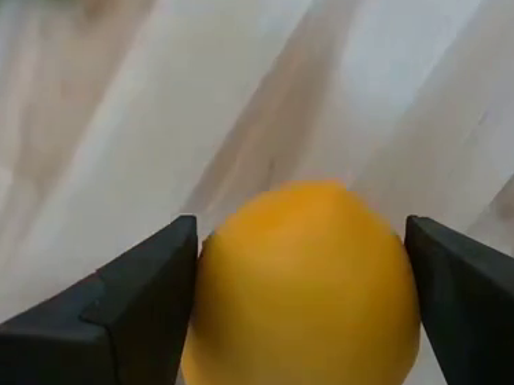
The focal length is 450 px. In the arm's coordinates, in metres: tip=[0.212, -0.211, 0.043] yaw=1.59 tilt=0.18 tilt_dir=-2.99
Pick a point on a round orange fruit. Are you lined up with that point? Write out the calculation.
Round orange fruit: at (303, 297)
Going straight down, the gripper lands at: (303, 234)
Offset right in the image: about -0.002 m
Offset up in the image: about -0.004 m
Image right, in the arm's axes = (cos(yaw), sin(yaw)) = (cos(1.59), sin(1.59)) = (-0.019, 1.000)
Image up, in the arm's axes = (-sin(yaw), cos(yaw)) = (-1.000, -0.019)
Move = offset right * image right + offset up * image up = -0.002 * (-0.019, 1.000) + (-0.004) * (-1.000, -0.019) = (0.004, -0.002) m
Target = tip + move = (0.212, -0.211) + (0.004, -0.002) = (0.216, -0.213) m
Distance to move = sqrt(0.004^2 + (-0.002)^2) = 0.004 m
Lined up (within 0.02 m)? 0.004 < 0.02, so yes
